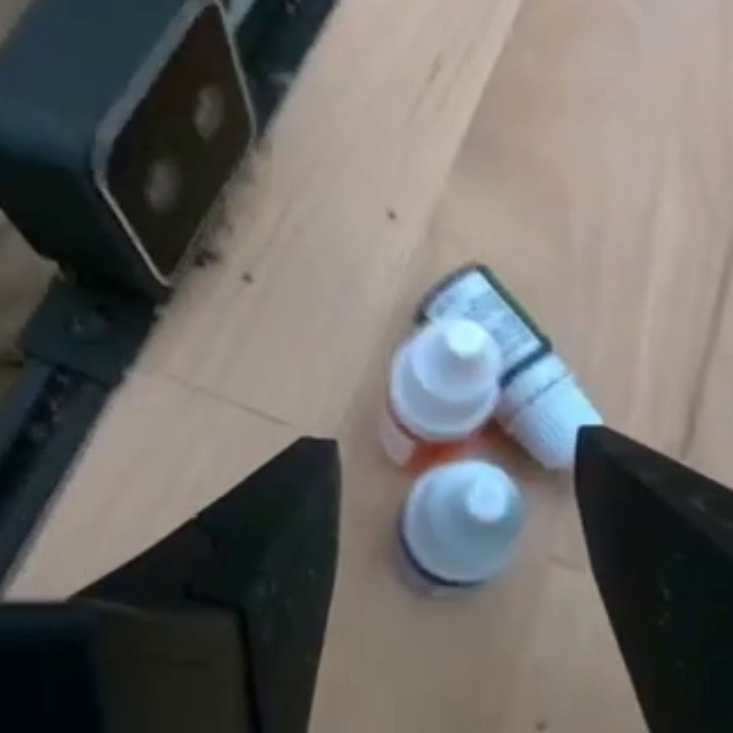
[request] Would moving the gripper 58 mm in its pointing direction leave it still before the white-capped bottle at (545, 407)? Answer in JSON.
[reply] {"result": false}
